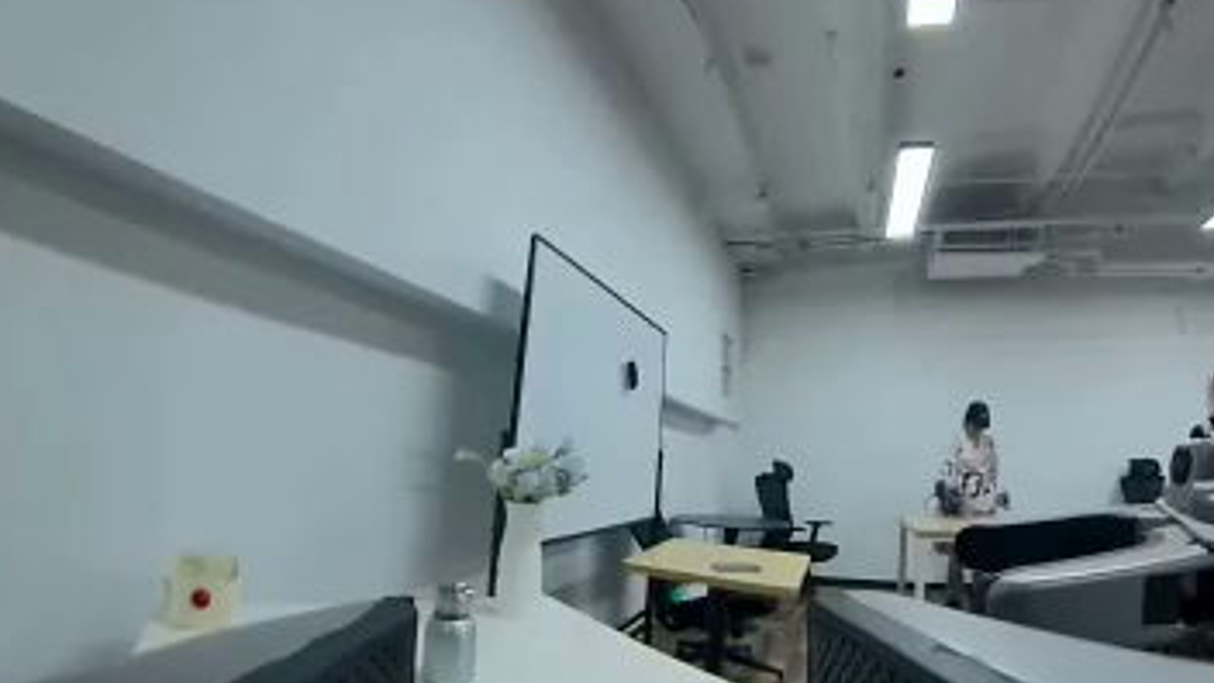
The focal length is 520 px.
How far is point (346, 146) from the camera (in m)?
1.093
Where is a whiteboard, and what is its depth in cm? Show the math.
Location: (594, 381)
Edges: (582, 533), (591, 275)
Size in pixels = sqrt((591 - 582)^2 + (533 - 275)^2) = 258 px
Actual size ≈ 92.3 cm
Depth = focal length * actual size / size in pixels = 520 * 92.3 / 258 = 186.0 cm
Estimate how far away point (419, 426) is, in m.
1.498
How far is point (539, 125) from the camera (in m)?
1.928
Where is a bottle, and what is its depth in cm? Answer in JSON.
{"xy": [443, 632], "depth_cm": 64.3}
